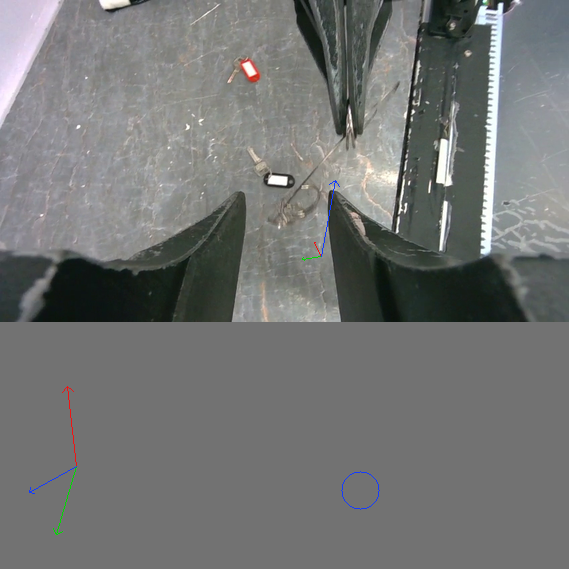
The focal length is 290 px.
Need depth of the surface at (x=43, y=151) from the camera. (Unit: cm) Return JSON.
{"result_cm": 50.1}
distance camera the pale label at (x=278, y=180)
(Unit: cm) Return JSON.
{"result_cm": 44.6}
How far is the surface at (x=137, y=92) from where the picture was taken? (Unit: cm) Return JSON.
{"result_cm": 51.4}
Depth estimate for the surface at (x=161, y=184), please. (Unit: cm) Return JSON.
{"result_cm": 46.5}
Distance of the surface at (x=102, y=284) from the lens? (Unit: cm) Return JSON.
{"result_cm": 4.0}
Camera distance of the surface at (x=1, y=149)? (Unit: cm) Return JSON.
{"result_cm": 51.0}
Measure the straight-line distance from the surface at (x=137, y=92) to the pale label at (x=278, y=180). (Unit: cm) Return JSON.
{"result_cm": 30.3}
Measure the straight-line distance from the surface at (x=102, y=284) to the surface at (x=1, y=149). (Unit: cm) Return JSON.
{"result_cm": 67.7}
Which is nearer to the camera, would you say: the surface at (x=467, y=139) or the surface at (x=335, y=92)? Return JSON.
{"result": "surface at (x=335, y=92)"}
